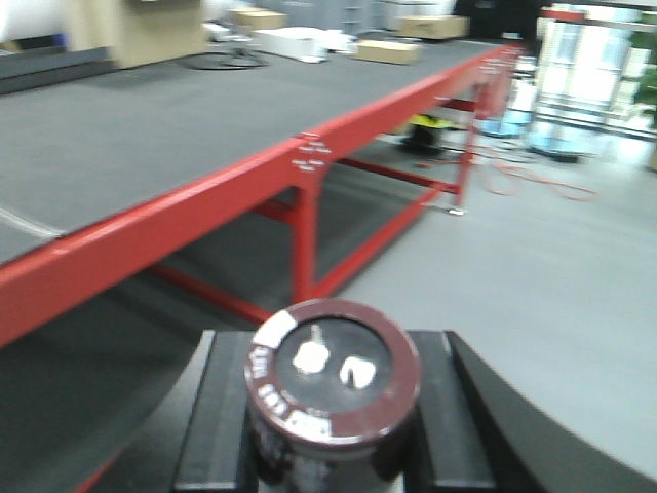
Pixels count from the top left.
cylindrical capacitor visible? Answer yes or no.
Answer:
Yes
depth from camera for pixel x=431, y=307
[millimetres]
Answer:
Roughly 1960 millimetres
